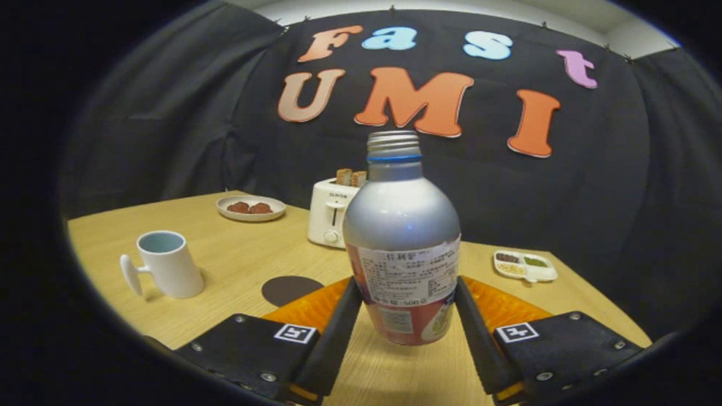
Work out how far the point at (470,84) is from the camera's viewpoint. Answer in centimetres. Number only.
70.6
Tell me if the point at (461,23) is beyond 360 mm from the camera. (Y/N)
Y.
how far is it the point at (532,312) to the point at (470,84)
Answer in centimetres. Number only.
89.5
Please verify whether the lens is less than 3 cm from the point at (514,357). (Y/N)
N.
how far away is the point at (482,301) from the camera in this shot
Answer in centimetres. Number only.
10.5
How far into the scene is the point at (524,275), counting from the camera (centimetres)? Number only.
46.0
